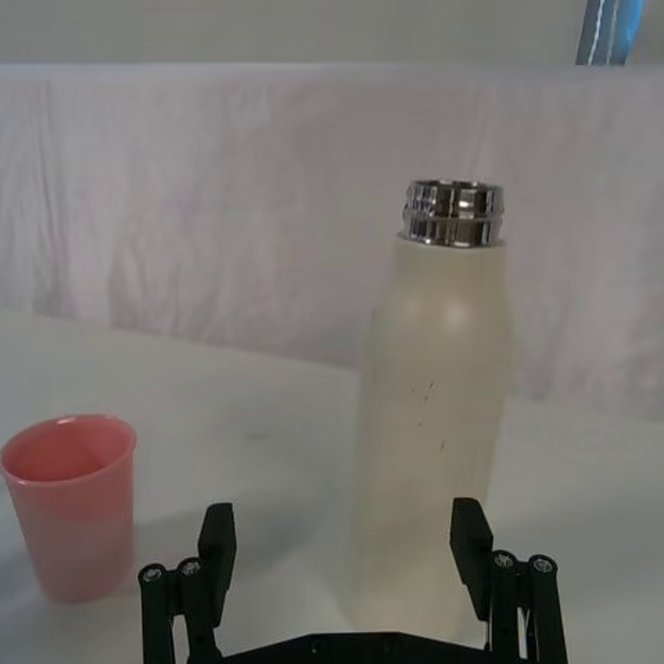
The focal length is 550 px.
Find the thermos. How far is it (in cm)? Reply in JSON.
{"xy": [431, 401], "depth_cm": 21.0}
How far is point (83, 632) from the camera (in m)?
0.279
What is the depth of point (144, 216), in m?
0.687
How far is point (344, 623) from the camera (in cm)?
29.0
